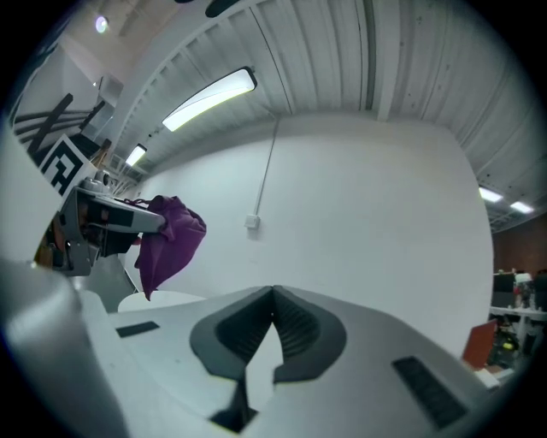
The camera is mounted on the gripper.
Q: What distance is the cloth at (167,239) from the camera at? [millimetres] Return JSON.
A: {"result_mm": 150}
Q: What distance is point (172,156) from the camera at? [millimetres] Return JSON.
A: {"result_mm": 2075}
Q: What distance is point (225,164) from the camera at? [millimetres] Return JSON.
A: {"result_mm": 1244}
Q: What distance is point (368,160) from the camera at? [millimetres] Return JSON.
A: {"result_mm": 748}
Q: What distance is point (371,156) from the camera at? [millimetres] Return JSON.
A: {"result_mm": 750}
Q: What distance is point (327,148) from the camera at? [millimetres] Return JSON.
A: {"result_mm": 888}
